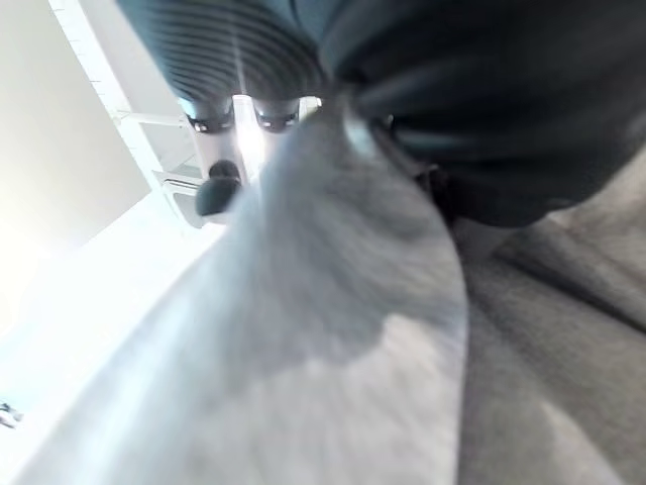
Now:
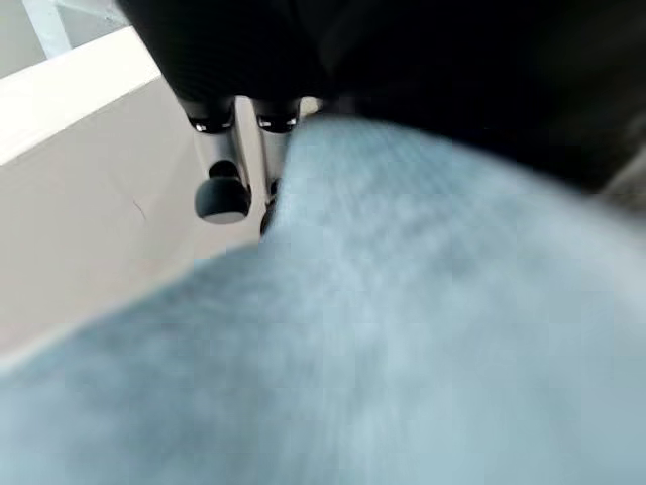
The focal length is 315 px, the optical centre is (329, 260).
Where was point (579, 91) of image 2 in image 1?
on the gripper
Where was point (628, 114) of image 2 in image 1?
on the gripper
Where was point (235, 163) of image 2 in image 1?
on the gripper
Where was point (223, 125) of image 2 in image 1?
on the gripper
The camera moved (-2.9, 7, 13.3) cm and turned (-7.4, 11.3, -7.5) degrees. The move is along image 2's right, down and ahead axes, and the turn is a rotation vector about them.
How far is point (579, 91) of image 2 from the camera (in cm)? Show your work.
In image 1: it moves with the camera, so can't triangulate
Estimated depth ≈ 4.4 cm
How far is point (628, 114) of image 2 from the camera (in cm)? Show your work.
In image 1: it moves with the camera, so can't triangulate
Estimated depth ≈ 4.4 cm
